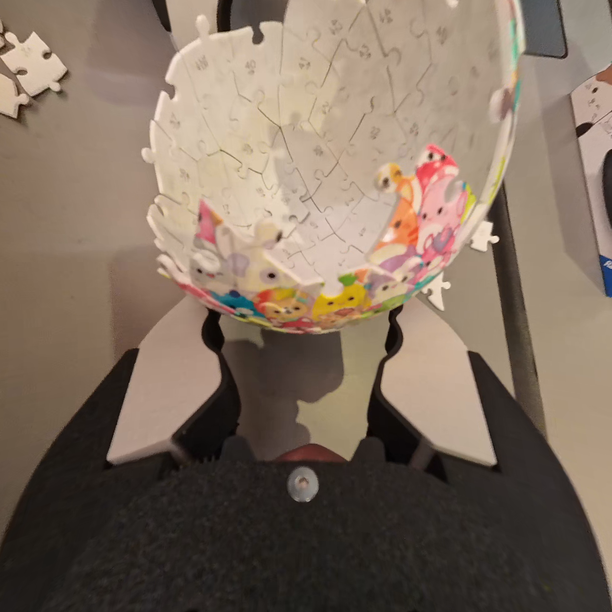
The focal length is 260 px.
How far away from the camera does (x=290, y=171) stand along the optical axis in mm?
144

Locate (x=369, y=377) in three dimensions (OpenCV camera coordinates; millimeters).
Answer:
(45, 50, 179)

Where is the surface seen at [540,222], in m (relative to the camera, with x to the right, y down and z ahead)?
(0.200, -0.071, 0.219)

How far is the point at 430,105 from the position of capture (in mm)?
91

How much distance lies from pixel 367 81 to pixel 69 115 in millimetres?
180

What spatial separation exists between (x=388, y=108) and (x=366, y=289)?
0.093 meters

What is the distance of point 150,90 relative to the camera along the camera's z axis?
0.169 metres

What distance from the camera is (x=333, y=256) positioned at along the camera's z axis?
6.5 centimetres

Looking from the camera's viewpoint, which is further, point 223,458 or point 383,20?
point 383,20

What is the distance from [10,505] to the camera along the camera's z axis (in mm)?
135

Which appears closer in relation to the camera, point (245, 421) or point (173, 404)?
point (173, 404)

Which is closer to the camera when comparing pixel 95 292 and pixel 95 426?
pixel 95 426

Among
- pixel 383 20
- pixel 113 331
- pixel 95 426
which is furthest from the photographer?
pixel 113 331

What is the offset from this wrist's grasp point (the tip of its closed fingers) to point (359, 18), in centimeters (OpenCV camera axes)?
(2.0, -9.7, -4.7)

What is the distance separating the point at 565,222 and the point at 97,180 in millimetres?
361

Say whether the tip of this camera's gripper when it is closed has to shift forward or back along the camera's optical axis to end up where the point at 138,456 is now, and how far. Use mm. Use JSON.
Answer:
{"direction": "back", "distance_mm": 86}

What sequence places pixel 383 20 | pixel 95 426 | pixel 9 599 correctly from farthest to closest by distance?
pixel 383 20
pixel 95 426
pixel 9 599

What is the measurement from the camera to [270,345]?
6.65 inches

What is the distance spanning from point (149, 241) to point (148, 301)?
38 millimetres

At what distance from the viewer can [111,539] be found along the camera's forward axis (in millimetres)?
42

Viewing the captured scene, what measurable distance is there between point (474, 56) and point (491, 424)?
0.319 ft

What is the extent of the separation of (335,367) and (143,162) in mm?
183

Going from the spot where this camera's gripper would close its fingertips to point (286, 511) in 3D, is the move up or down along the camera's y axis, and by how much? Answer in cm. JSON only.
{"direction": "down", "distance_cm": 4.7}

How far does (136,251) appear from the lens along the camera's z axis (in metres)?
0.159

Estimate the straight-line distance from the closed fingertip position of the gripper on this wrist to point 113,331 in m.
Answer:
0.117

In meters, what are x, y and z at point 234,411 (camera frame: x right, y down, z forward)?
(-0.022, 0.032, 0.078)

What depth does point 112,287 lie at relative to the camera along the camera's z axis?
0.507ft
